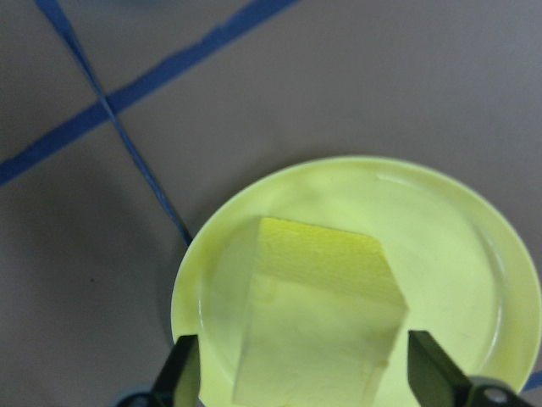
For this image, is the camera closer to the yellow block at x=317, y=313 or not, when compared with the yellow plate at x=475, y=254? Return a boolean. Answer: true
